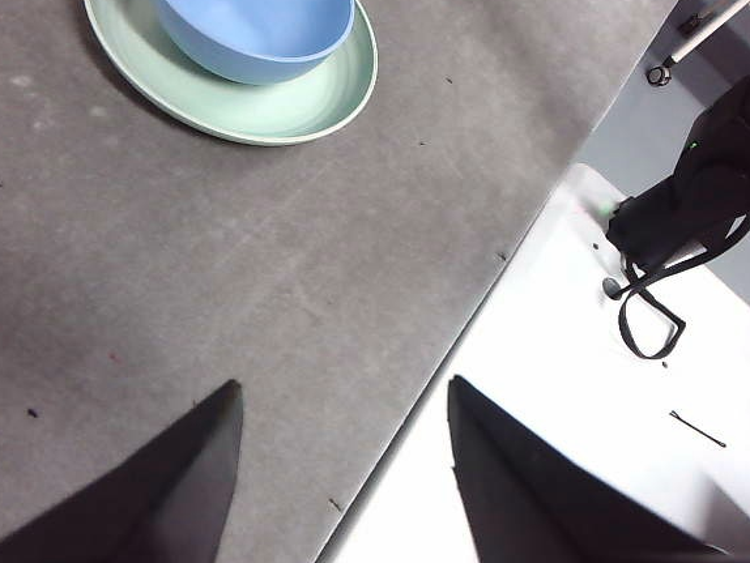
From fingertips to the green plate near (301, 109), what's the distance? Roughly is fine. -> My estimate: 33cm.
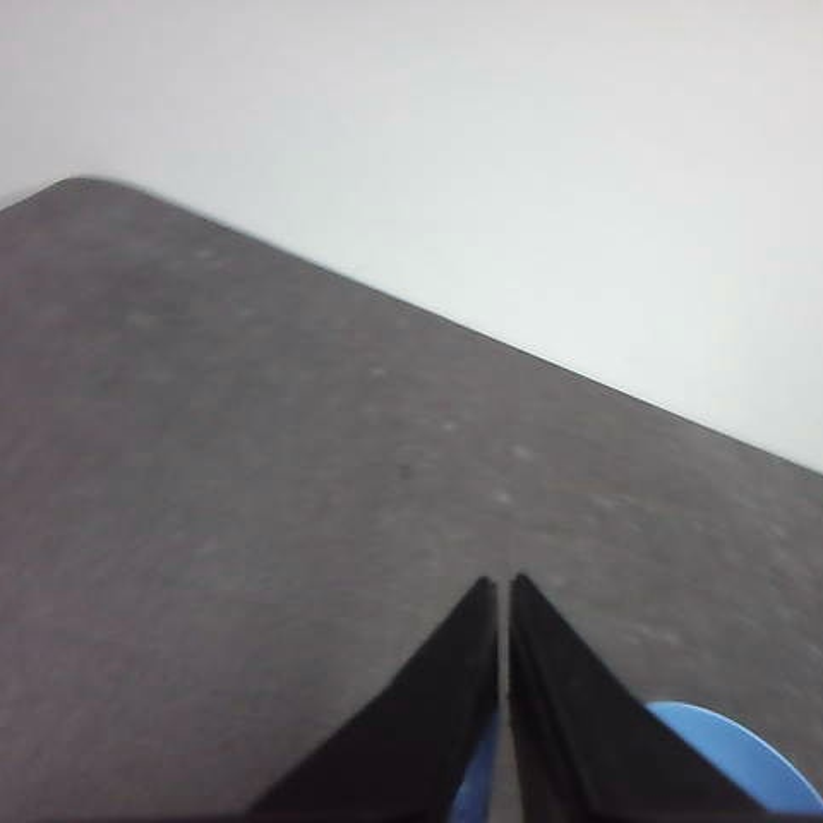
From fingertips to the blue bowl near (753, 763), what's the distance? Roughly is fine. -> My estimate: 33cm.
